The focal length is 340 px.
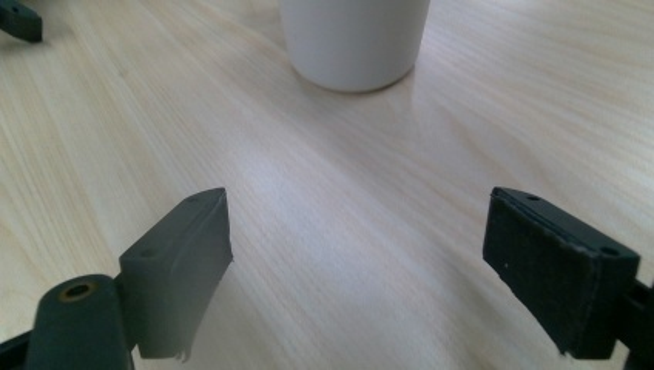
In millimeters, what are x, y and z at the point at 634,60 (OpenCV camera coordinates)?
(158, -64, 171)

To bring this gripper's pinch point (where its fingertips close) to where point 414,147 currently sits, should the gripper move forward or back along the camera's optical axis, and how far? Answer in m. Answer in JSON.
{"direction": "forward", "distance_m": 0.037}

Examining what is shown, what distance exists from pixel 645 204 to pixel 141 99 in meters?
0.236

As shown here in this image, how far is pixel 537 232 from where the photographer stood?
0.245 ft

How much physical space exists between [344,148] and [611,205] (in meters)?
0.107

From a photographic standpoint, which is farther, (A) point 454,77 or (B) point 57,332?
(A) point 454,77

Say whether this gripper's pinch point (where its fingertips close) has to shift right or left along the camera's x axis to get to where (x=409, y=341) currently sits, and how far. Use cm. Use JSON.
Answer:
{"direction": "right", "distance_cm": 1.8}

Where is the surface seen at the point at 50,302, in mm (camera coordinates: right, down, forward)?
(-47, 20, 57)

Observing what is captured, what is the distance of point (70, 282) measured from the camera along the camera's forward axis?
0.062 metres

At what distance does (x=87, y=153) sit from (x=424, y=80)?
0.567 feet

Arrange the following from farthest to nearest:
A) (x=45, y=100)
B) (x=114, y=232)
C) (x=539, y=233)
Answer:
(x=45, y=100)
(x=114, y=232)
(x=539, y=233)

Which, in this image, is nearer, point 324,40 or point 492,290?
point 492,290

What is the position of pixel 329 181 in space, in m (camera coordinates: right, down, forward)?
(0.002, -0.002, 0.142)

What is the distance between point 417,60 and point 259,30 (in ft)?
0.330

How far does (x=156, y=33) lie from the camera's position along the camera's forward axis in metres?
0.219

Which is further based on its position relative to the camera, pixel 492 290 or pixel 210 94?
pixel 210 94

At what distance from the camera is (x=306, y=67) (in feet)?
0.543

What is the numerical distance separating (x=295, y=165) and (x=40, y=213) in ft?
0.363

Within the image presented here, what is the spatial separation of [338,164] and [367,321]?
6.6cm

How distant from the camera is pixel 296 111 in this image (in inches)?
6.56

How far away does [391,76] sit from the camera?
0.543ft

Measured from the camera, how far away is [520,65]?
0.175 metres

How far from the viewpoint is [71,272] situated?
0.126 m

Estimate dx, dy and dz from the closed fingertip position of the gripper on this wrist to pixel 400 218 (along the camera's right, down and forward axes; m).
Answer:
(0.020, 0.004, 0.018)

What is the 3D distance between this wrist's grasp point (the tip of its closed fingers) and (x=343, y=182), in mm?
31

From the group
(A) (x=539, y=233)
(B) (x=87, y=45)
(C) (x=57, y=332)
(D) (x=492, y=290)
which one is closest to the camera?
(C) (x=57, y=332)

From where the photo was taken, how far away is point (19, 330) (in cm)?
11.4
